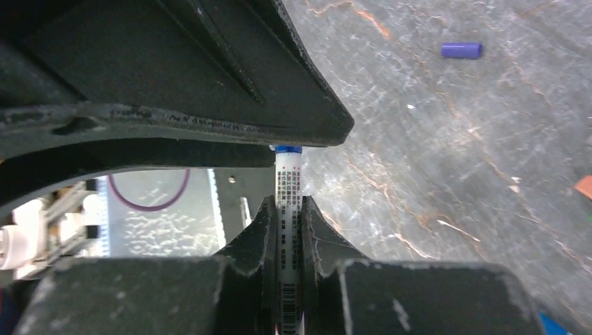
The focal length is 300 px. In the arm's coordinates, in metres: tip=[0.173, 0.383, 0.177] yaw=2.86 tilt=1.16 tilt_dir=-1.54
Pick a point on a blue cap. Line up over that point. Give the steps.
Blue cap: pixel (455, 50)
Going straight down, the gripper lands at: (394, 211)
Offset right in the image ≈ 0.065 m
Offset up in the image ≈ 0.139 m
Image right, in the arm's axes = (cos(yaw), sin(yaw)) = (cos(2.86), sin(2.86)) = (-0.961, 0.278)
Image up, in the arm's axes = (-sin(yaw), cos(yaw)) = (-0.278, -0.961)
Move = offset right × image right + offset up × image up = 0.065 × (-0.961, 0.278) + 0.139 × (-0.278, -0.961) = (-0.101, -0.116) m
Goal = tip + move = (0.173, 0.383) + (-0.101, -0.116) = (0.072, 0.267) m
Distance to move = √((-0.101)² + (-0.116)²) = 0.154 m
Already lined up (within 0.02 m)? 0.154 ≥ 0.02, so no
